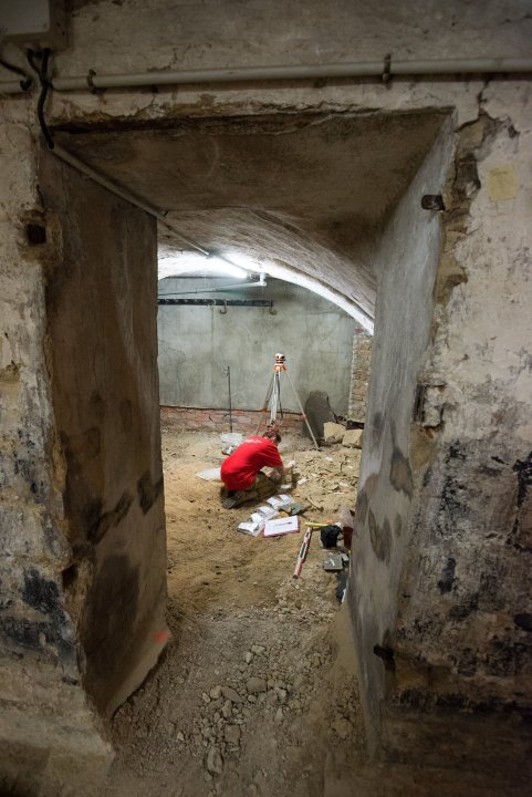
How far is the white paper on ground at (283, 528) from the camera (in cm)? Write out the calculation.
Edge pixels: (263, 530), (299, 522)
True size ~ 40.6 cm
Apparent size = sqrt((299 - 263)**2 + (530 - 522)**2) = 37 px
Focal length ~ 360 px
Distance = focal length * true size / apparent size = 360 * 40.6 / 37 = 395.0 cm
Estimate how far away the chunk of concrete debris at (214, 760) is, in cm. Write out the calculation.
Edge pixels: (214, 745), (214, 774)
True size ~ 12.9 cm
Apparent size = 774 - 745 = 29 px
Distance = focal length * true size / apparent size = 360 * 12.9 / 29 = 160.1 cm
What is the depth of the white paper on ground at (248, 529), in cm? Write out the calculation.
Edge pixels: (238, 525), (261, 531)
True size ~ 26.9 cm
Apparent size = sqrt((261 - 238)**2 + (531 - 525)**2) = 24 px
Distance = focal length * true size / apparent size = 360 * 26.9 / 24 = 403.5 cm
